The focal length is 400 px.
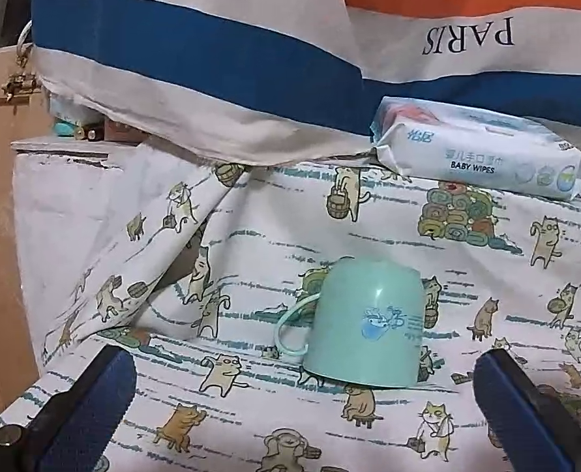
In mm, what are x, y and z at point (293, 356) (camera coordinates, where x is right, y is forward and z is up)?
(2, 314, -98)

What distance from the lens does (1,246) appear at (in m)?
0.595

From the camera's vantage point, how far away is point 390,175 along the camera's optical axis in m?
0.326

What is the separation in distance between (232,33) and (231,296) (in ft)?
0.738

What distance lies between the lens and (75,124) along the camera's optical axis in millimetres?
368

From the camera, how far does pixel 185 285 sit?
1.047 feet

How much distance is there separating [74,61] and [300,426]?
1.248 ft

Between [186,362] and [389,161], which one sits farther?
[389,161]

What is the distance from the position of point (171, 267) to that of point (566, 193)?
14.31 inches

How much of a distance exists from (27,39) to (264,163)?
477 mm

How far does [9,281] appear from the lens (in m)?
0.615

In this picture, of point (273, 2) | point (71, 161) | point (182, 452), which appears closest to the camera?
point (182, 452)

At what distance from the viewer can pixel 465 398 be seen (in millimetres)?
248

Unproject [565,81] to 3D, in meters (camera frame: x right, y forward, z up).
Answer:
(0.297, 0.337, 0.168)

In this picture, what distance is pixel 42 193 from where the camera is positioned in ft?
1.179

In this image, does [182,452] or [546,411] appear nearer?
[546,411]

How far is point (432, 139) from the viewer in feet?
1.002

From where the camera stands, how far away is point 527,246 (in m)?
0.327

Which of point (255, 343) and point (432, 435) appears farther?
point (255, 343)

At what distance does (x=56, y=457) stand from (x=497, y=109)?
46.1cm

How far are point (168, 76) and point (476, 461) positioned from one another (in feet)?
1.168

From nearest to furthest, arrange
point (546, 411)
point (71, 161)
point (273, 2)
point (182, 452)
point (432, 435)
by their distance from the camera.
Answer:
point (546, 411) < point (182, 452) < point (432, 435) < point (273, 2) < point (71, 161)

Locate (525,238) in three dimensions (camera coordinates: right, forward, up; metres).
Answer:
(0.217, 0.325, -0.002)
